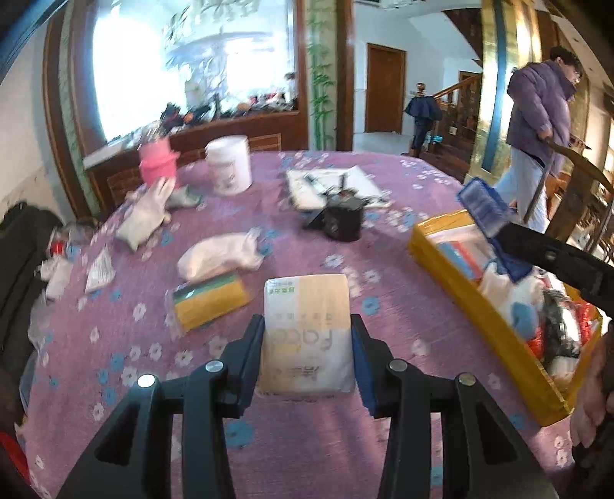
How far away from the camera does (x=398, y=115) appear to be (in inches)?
163.30

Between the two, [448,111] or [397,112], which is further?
[397,112]

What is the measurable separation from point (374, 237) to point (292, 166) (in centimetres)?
32.7

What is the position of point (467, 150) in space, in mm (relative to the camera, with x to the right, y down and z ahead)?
(2127, -1435, 2333)

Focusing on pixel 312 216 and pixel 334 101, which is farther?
pixel 334 101

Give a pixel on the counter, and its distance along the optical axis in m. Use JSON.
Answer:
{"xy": [383, 184], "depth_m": 0.493}

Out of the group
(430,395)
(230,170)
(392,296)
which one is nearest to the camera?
(430,395)

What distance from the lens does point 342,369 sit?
0.322 ft

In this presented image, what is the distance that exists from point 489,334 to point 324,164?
20.54 inches

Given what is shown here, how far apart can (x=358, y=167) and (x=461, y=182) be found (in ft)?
7.537

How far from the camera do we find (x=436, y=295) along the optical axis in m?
0.250

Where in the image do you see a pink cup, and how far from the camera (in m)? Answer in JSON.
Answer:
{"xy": [158, 163], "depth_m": 0.377}

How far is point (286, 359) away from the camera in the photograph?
3.92 inches

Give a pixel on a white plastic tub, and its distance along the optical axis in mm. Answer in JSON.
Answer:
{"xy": [230, 164], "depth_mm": 417}

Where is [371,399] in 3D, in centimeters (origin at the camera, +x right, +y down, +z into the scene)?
(2.3, 4.9, 6.9)

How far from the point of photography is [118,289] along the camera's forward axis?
25.9 centimetres

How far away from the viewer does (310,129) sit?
1.210 meters

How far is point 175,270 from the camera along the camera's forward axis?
0.962 feet

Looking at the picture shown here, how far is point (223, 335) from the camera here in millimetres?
220

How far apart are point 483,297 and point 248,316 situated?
0.823ft
